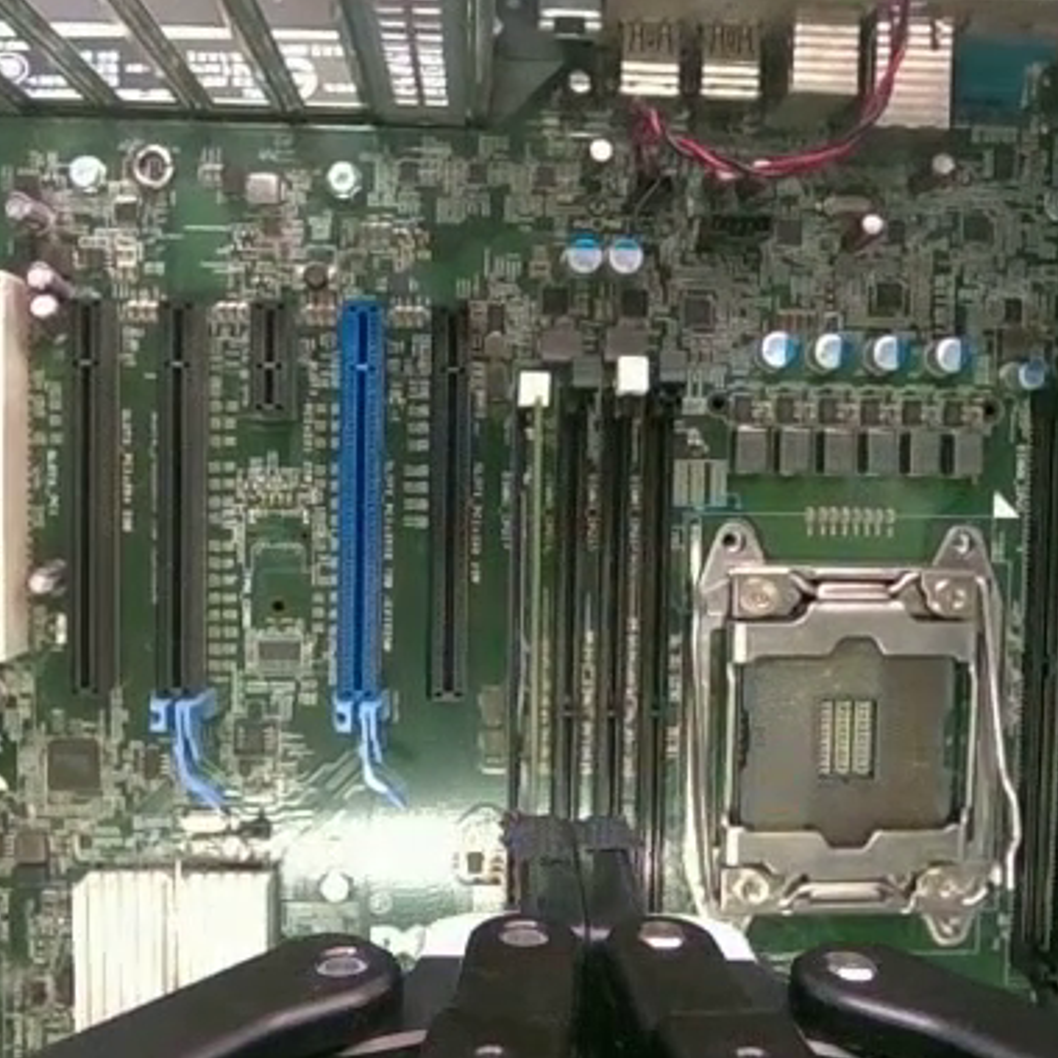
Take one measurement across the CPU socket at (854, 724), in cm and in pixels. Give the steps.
True size ~ 8.3 cm
Endpoints: (850, 909), (858, 567)
Size in the image = sqrt((858 - 850)**2 + (909 - 567)**2) = 342 px
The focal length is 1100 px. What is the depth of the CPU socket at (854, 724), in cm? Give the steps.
Distance from the camera = focal length * true size / size in the image = 1100 * 8.3 / 342 = 26.7 cm
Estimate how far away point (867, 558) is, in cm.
26.6
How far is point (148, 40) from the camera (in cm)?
21.0
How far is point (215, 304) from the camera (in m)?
0.256
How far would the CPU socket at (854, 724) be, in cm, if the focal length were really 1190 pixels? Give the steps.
Distance from the camera = focal length * true size / size in the image = 1190 * 8.3 / 342 = 28.9 cm
